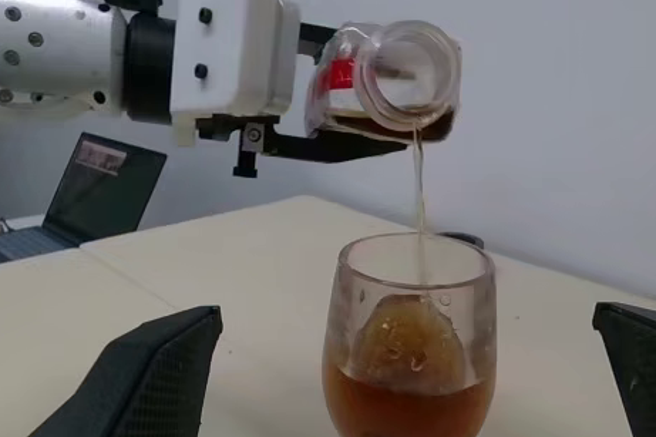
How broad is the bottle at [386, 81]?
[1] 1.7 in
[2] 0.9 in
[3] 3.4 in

1

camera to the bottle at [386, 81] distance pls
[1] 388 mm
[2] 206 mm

2

